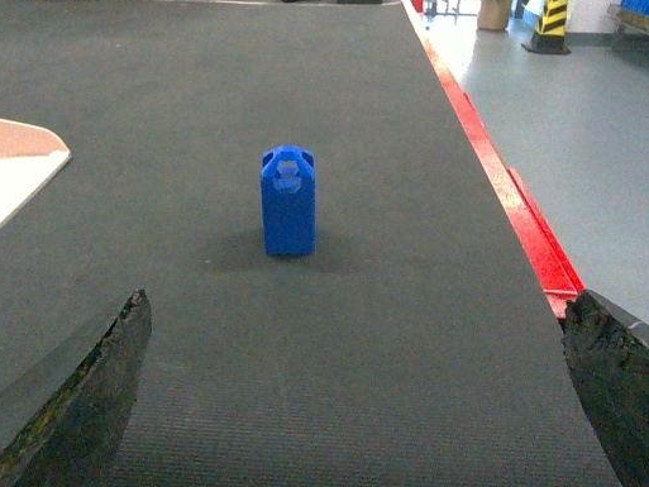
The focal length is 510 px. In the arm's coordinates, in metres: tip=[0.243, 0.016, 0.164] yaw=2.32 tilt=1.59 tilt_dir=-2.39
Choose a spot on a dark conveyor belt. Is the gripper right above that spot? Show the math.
Dark conveyor belt: pixel (392, 357)
Where the gripper would land: below the image
Error right in the image ≈ 0.047 m
Error up in the image ≈ 0.178 m
Image right, in the arm's axes = (cos(yaw), sin(yaw)) = (cos(2.32), sin(2.32)) = (-0.681, 0.732)
Image up, in the arm's axes = (-sin(yaw), cos(yaw)) = (-0.732, -0.681)
Move = error right · image right + error up · image up = 0.047 · (-0.681, 0.732) + 0.178 · (-0.732, -0.681) = (-0.162, -0.087) m
Goal = tip + move = (0.243, 0.016) + (-0.162, -0.087) = (0.081, -0.071) m
Length of the move = √((-0.162)² + (-0.087)²) = 0.184 m
Lined up (within 0.02 m)? 0.184 ≥ 0.02, so no
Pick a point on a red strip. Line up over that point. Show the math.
Red strip: pixel (561, 283)
Where the gripper would land: below the image
Error right in the image ≈ 0.200 m
Error up in the image ≈ 0.262 m
Image right, in the arm's axes = (cos(yaw), sin(yaw)) = (cos(2.32), sin(2.32)) = (-0.681, 0.732)
Image up, in the arm's axes = (-sin(yaw), cos(yaw)) = (-0.732, -0.681)
Move = error right · image right + error up · image up = 0.200 · (-0.681, 0.732) + 0.262 · (-0.732, -0.681) = (-0.328, -0.032) m
Goal = tip + move = (0.243, 0.016) + (-0.328, -0.032) = (-0.085, -0.016) m
Length of the move = √((-0.328)² + (-0.032)²) = 0.330 m
Lined up before moving (within 0.02 m)? 0.330 ≥ 0.02, so no
